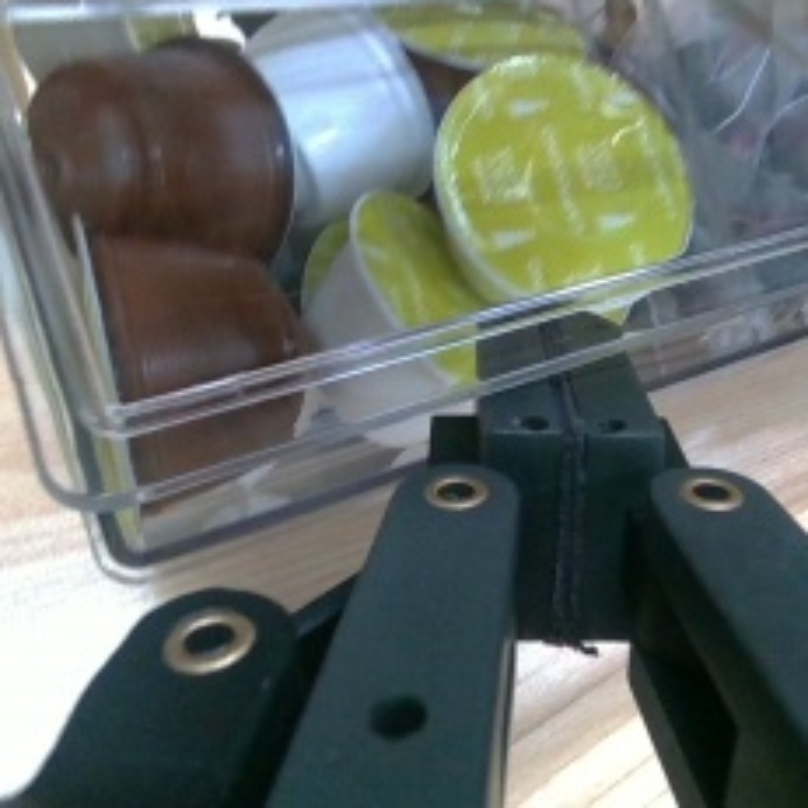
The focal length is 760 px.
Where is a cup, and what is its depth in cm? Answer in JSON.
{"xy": [327, 57], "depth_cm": 15.2}
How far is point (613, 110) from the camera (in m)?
0.155
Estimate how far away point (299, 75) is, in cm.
15.1
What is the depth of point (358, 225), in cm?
13.9
